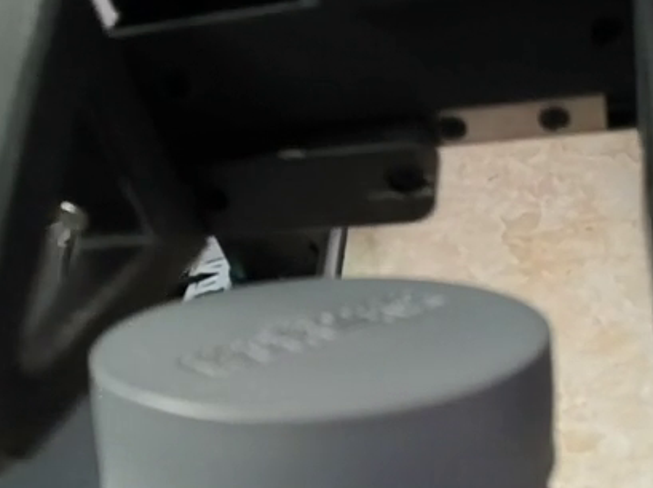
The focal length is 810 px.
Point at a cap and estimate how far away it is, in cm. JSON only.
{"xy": [380, 407], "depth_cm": 6.5}
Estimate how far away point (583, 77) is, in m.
0.138
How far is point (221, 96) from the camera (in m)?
0.151
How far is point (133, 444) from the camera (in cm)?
7.0
